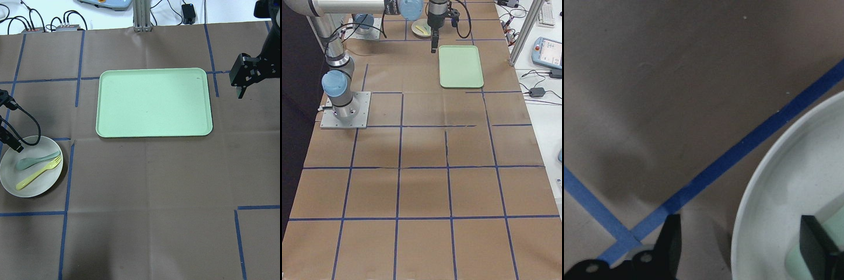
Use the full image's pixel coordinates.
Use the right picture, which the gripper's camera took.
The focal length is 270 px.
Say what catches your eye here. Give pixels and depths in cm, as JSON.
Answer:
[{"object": "plate", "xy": [817, 169], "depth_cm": 17.2}]

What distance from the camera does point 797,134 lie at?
0.541ft

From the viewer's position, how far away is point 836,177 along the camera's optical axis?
0.576 ft

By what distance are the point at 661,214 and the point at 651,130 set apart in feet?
0.174

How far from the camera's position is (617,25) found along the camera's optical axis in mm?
148

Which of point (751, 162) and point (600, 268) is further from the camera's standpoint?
point (751, 162)

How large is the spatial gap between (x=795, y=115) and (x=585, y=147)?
0.128m

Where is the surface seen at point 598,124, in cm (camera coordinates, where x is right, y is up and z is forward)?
(-6.0, 0.9, 15.6)

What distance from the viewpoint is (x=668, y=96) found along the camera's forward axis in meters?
0.159

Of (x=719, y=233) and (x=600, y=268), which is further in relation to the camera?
(x=719, y=233)

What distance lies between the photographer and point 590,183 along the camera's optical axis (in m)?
0.162

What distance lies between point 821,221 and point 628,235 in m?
0.127

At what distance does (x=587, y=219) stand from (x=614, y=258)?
31mm

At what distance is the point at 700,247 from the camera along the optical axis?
0.583ft

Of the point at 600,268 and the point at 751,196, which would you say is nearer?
the point at 600,268

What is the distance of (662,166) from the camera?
16.5 centimetres

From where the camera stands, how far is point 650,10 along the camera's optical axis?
0.149 meters

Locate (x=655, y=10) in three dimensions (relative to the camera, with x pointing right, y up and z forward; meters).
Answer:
(-0.027, 0.071, 0.149)
